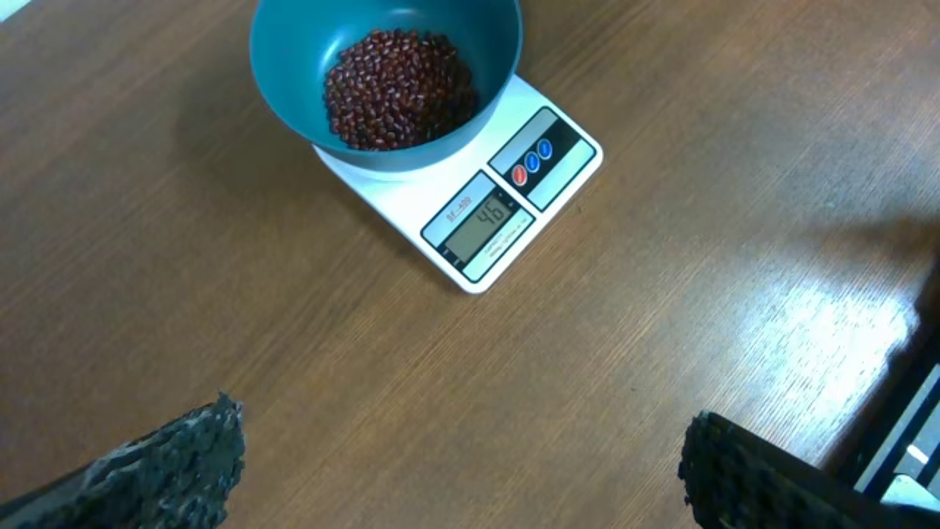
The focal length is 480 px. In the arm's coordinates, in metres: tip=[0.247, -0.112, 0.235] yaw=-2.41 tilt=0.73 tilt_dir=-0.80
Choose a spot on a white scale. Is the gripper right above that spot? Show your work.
White scale: pixel (472, 206)
Going straight down, the gripper lands at: (482, 410)
Offset right in the picture ≈ -0.007 m
Offset up in the picture ≈ 0.143 m
Picture right, in the arm's axes = (cos(yaw), sin(yaw)) = (cos(-2.41), sin(-2.41)) = (-0.744, -0.668)
Picture up, in the arm's axes = (-sin(yaw), cos(yaw)) = (0.668, -0.744)
Move = offset right × picture right + offset up × picture up = -0.007 × (-0.744, -0.668) + 0.143 × (0.668, -0.744) = (0.101, -0.102) m
Target = tip + move = (0.247, -0.112) + (0.101, -0.102) = (0.348, -0.214) m
Length of the move = √(0.101² + (-0.102)²) = 0.144 m
Lined up (within 0.02 m)? 0.144 ≥ 0.02, so no
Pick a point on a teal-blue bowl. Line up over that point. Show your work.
Teal-blue bowl: pixel (304, 30)
Going straight down, the gripper lands at: (482, 410)
Offset right in the picture ≈ -0.123 m
Offset up in the picture ≈ 0.255 m
Picture right, in the arm's axes = (cos(yaw), sin(yaw)) = (cos(-2.41), sin(-2.41)) = (-0.744, -0.668)
Picture up, in the arm's axes = (-sin(yaw), cos(yaw)) = (0.668, -0.744)
Move = offset right × picture right + offset up × picture up = -0.123 × (-0.744, -0.668) + 0.255 × (0.668, -0.744) = (0.262, -0.108) m
Target = tip + move = (0.247, -0.112) + (0.262, -0.108) = (0.509, -0.220) m
Length of the move = √(0.262² + (-0.108)²) = 0.283 m
Lined up already (within 0.02 m)? 0.283 ≥ 0.02, so no
